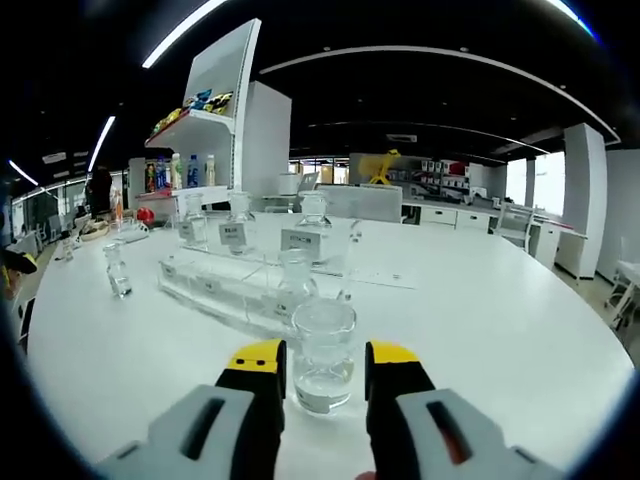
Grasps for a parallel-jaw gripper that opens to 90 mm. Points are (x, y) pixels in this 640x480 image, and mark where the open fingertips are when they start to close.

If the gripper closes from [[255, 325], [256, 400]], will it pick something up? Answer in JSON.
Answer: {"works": false, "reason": "misses"}

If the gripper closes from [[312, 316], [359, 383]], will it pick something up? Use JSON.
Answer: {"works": true}

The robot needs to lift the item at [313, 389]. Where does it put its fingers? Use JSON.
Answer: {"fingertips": [[278, 350], [370, 350]]}

